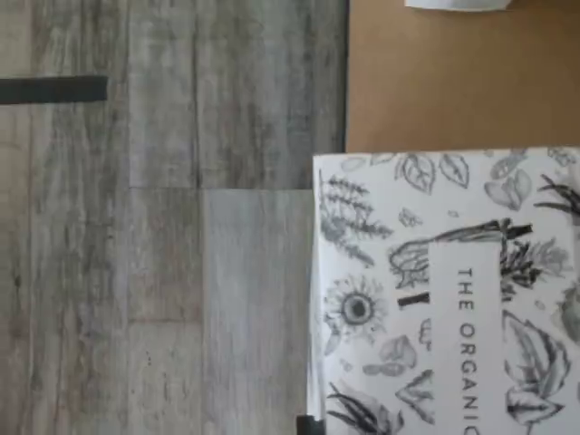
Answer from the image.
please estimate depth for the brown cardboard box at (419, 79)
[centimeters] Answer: ~32 cm
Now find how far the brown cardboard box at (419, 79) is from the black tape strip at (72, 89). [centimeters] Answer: ~25 cm
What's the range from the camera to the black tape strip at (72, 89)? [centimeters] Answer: ~40 cm
